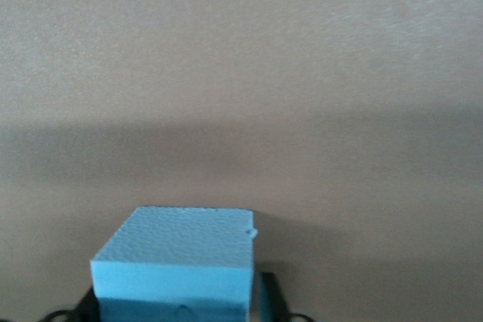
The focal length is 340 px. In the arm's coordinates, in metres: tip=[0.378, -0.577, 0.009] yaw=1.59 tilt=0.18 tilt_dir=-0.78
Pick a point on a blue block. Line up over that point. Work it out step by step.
Blue block: at (173, 273)
Going straight down, the gripper lands at: (188, 299)
Offset right in the image ≈ 0.005 m (measured parallel to the ground, though from here the point appears left of the landing spot)
Offset up in the image ≈ 0.037 m
Image right, in the arm's axes = (cos(yaw), sin(yaw)) = (cos(1.59), sin(1.59)) = (-0.019, 1.000)
Image up, in the arm's axes = (-sin(yaw), cos(yaw)) = (-1.000, -0.019)
Move = offset right × image right + offset up × image up = 0.005 × (-0.019, 1.000) + 0.037 × (-1.000, -0.019) = (-0.037, 0.004) m
New position = tip + move = (0.378, -0.577) + (-0.037, 0.004) = (0.341, -0.573) m
Distance to move = √((-0.037)² + 0.004²) = 0.037 m
Already lined up (within 0.02 m)? 0.037 ≥ 0.02, so no
